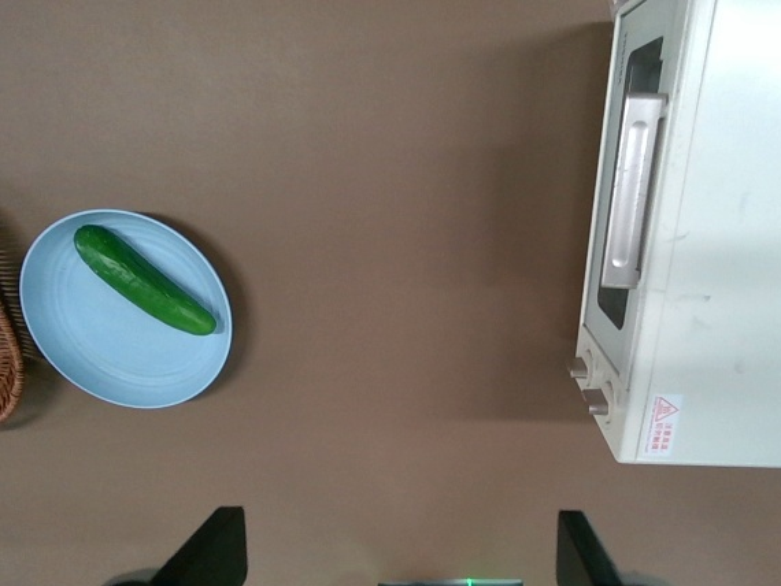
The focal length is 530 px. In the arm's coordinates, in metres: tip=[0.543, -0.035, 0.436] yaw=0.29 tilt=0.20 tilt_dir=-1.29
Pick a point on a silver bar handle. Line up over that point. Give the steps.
Silver bar handle: pixel (644, 108)
Going straight down, the gripper lands at: (437, 249)
Gap right in the picture ≈ 0.144 m
Gap up in the picture ≈ 0.126 m
Picture right, in the arm's axes = (cos(yaw), sin(yaw)) = (cos(0.29), sin(0.29)) = (0.958, 0.286)
Picture up, in the arm's axes = (-sin(yaw), cos(yaw)) = (-0.286, 0.958)
Move = gap right · picture right + gap up · picture up = 0.144 · (0.958, 0.286) + 0.126 · (-0.286, 0.958) = (0.102, 0.162) m
Goal = tip + move = (0.543, -0.035) + (0.102, 0.162) = (0.645, 0.127) m
Length of the move = √(0.102² + 0.162²) = 0.191 m
Lined up to begin with (within 0.02 m)? 0.191 ≥ 0.02, so no
